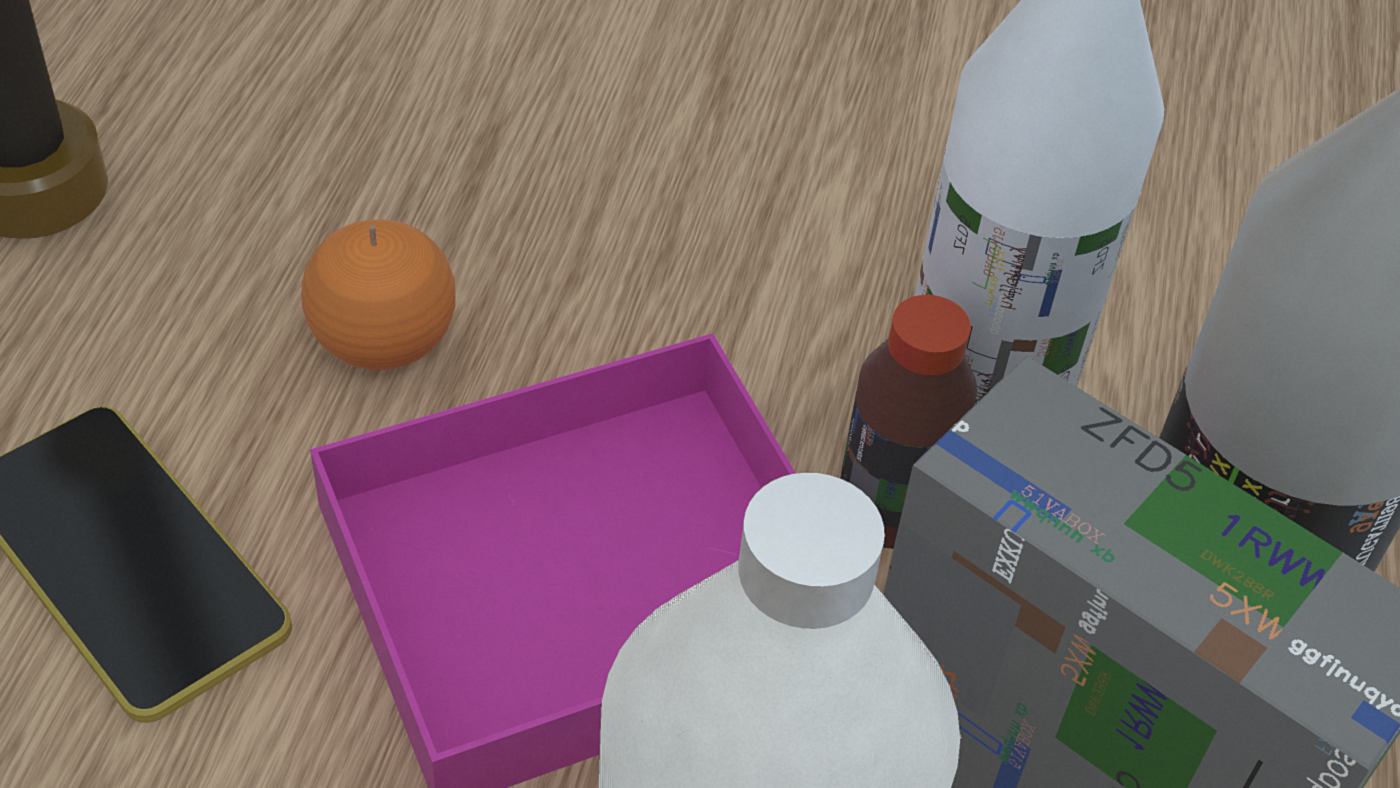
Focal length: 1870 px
Question: From the camera's viewpoint, is the point at (1, 194) closer in than the bottle @ (907, 401)?
a. No
b. Yes
Answer: a

Question: Depth to the tray @ (539, 546), please.
a. 7343 millimeters
b. 769 millimeters
c. 3461 millimeters
d. 1631 millimeters
Answer: b

Question: From where this photo was taken, how far away is the phone @ (132, 565)?
a. 1771 millimeters
b. 1149 millimeters
c. 2731 millimeters
d. 745 millimeters
Answer: d

Question: How far is the phone @ (132, 565) to the tray @ (539, 546)?
a. 162 millimeters
b. 344 millimeters
Answer: a

Question: Depth estimate for the point at (537, 649), please.
a. 388 millimeters
b. 736 millimeters
Answer: b

